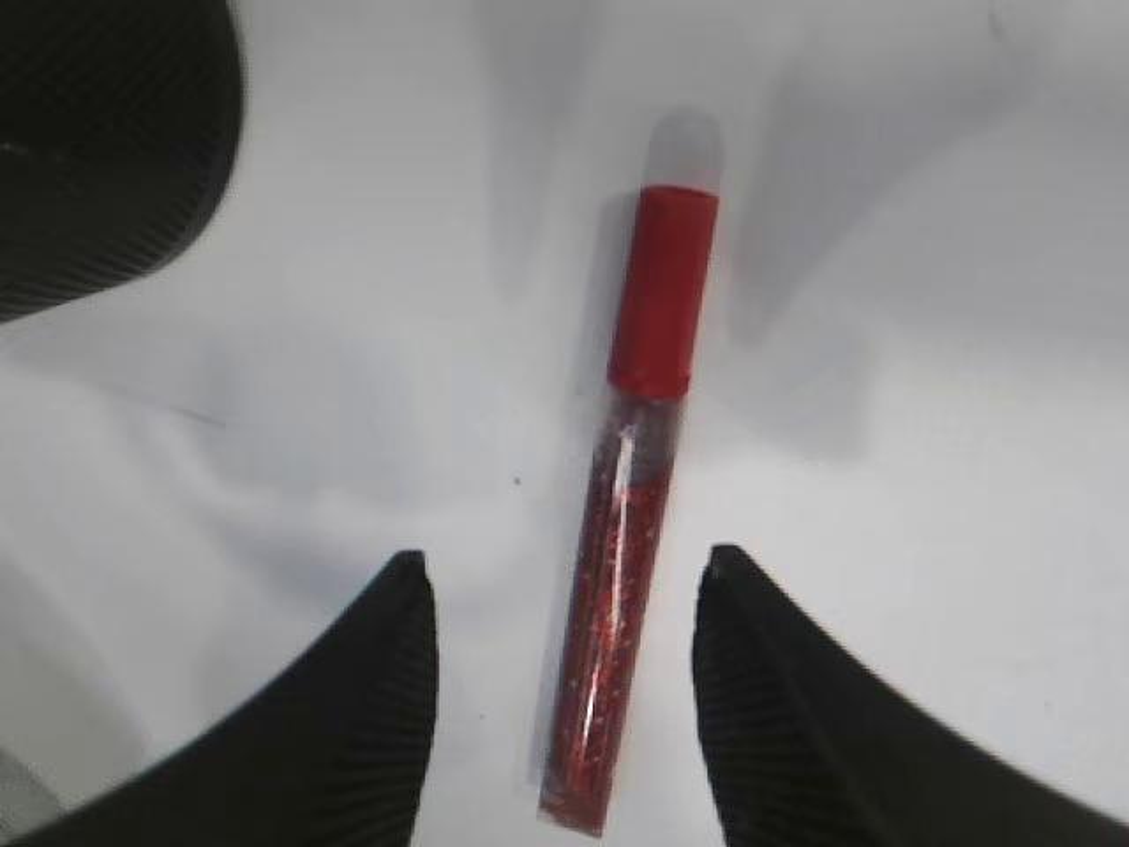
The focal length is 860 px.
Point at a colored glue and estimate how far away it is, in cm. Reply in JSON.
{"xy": [637, 528], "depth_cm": 15.2}
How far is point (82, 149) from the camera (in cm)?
11.8
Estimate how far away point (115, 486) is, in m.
0.19
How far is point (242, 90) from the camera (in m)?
0.15
